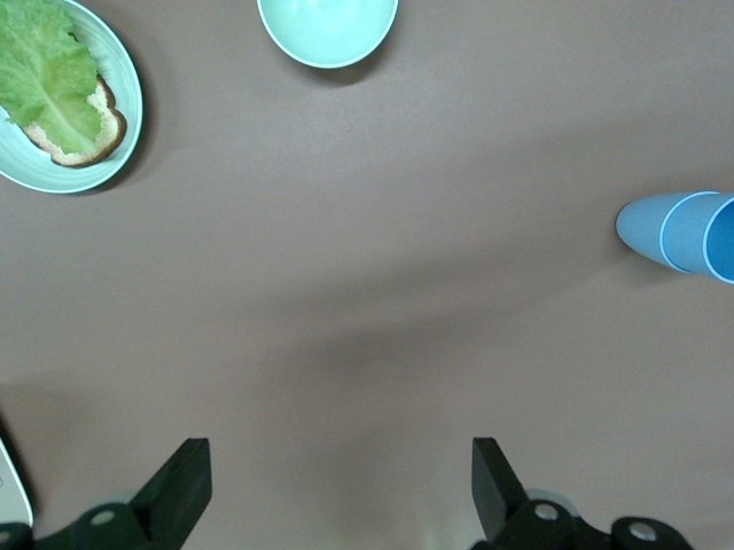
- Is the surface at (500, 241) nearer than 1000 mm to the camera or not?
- Yes
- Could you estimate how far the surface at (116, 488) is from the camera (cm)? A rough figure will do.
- 59 cm
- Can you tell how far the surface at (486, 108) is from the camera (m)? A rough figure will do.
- 0.49 m
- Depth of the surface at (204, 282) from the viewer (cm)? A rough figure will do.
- 53 cm
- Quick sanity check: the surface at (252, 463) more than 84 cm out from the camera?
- No
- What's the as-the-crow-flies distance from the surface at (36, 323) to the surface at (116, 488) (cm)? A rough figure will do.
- 24 cm
